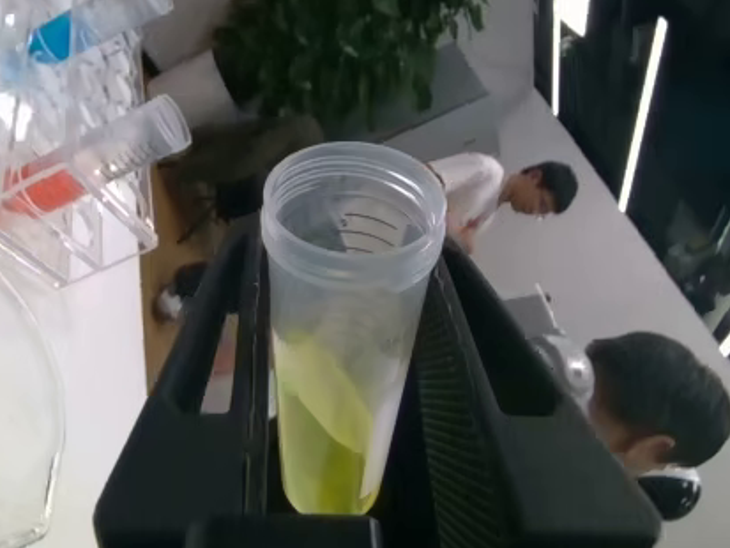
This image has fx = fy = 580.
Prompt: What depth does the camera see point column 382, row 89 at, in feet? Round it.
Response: 10 feet

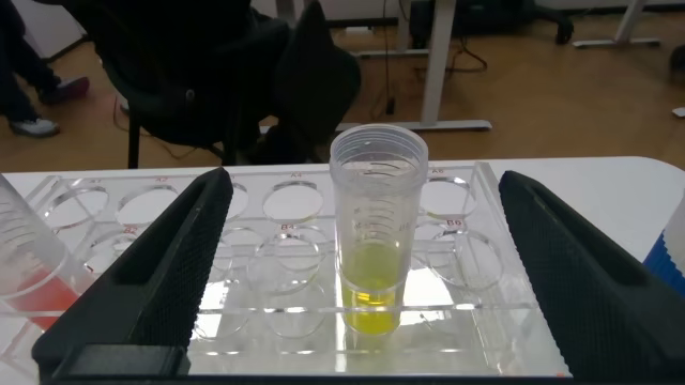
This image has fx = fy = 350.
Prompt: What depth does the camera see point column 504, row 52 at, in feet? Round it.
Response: 7 feet

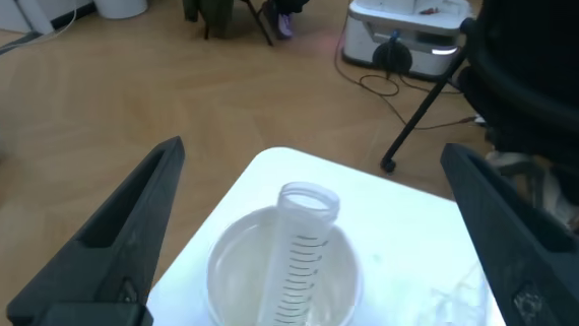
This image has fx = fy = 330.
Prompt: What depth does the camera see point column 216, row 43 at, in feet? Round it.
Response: 7 feet

